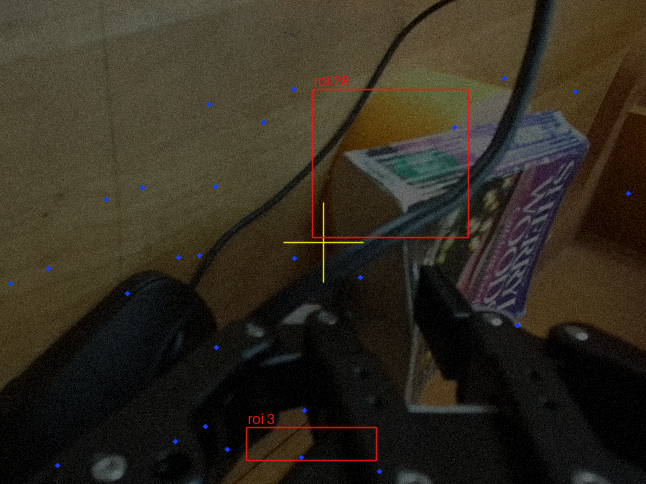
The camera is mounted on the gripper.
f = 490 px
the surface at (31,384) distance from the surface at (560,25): 38 centimeters
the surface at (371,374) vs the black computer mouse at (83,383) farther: the black computer mouse at (83,383)
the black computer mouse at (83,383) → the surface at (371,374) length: 12 centimeters
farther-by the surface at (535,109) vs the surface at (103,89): 23 centimeters
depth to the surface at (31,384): 16 centimeters
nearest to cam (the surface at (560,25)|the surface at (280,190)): the surface at (280,190)
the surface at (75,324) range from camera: 18 centimeters
